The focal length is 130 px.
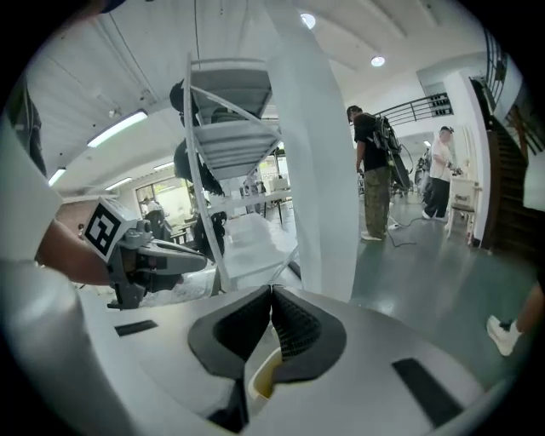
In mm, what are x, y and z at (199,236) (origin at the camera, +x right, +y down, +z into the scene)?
(-388, 91, 617)

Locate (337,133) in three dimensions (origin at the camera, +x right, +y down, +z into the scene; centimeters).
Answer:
(25.9, -34.8, 43.1)

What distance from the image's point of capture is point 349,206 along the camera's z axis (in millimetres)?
512

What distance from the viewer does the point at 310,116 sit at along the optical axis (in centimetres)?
38.4

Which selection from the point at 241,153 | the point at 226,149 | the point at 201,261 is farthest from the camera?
the point at 241,153

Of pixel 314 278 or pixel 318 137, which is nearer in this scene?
pixel 318 137

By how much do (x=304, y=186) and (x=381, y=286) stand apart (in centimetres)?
97.5

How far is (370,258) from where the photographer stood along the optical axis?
1.106 metres

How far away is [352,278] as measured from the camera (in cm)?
62.0

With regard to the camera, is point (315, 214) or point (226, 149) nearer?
point (315, 214)

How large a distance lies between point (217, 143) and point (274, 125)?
1.279ft

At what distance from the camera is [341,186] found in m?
0.480

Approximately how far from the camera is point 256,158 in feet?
4.400

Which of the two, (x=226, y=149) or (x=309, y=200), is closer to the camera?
(x=309, y=200)

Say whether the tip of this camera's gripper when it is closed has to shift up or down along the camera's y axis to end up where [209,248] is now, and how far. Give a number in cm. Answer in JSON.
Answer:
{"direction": "down", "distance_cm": 10.3}

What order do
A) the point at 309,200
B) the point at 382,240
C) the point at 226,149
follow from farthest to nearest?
the point at 382,240
the point at 226,149
the point at 309,200

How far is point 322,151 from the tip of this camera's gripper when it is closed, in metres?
0.477

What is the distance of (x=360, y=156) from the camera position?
4.026ft

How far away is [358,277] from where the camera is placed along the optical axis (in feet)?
3.003

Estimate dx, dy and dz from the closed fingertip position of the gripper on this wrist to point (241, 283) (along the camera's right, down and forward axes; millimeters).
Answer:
(-324, 617, 1112)

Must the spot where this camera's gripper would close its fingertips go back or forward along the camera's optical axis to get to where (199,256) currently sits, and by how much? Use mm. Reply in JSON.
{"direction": "forward", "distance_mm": 76}

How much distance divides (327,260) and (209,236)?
21.73 inches

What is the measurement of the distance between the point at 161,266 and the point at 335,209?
0.549m

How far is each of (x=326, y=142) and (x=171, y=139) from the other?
3.608 meters

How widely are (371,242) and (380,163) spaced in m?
0.959

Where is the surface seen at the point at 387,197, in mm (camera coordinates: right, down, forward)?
(1382, -267, 1252)

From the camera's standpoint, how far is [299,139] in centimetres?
45.3
